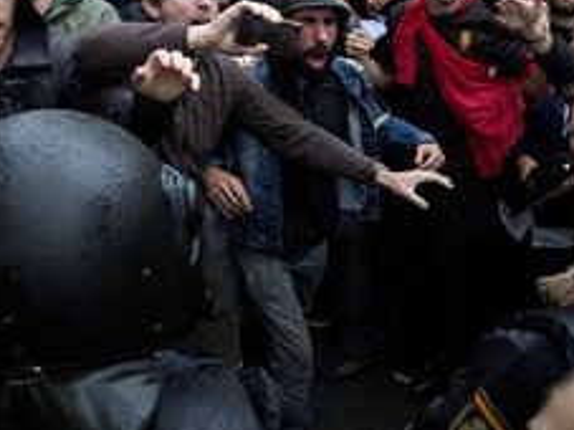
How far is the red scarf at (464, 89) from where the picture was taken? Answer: 252.3 cm.
